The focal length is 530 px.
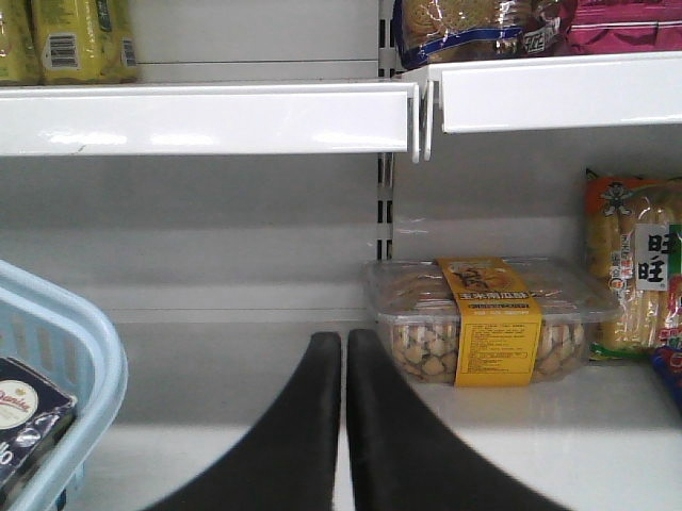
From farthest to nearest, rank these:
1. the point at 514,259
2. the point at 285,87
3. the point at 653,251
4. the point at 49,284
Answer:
the point at 514,259 > the point at 653,251 > the point at 49,284 > the point at 285,87

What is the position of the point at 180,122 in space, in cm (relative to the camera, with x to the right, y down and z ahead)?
(-7.7, -5.5, 25.1)

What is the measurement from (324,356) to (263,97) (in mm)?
176

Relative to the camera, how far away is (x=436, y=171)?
609 millimetres

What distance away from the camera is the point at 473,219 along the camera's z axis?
623 mm

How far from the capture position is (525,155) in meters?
0.60

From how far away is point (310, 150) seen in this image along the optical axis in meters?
0.25

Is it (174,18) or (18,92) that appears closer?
(18,92)

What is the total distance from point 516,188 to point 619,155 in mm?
116

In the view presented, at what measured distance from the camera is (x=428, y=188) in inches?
24.23

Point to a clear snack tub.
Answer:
(490,325)

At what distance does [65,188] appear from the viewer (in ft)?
2.08

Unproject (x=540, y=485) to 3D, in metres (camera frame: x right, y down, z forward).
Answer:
(0.152, 0.190, 0.407)

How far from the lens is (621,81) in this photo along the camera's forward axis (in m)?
0.23

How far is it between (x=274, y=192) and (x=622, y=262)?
0.39m

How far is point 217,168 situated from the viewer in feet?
2.03

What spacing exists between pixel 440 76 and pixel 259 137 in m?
0.09
